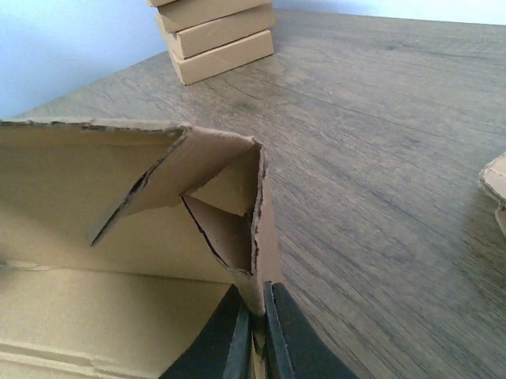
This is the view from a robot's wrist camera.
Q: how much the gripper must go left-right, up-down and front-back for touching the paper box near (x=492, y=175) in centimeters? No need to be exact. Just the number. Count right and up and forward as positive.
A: (+13, +1, +8)
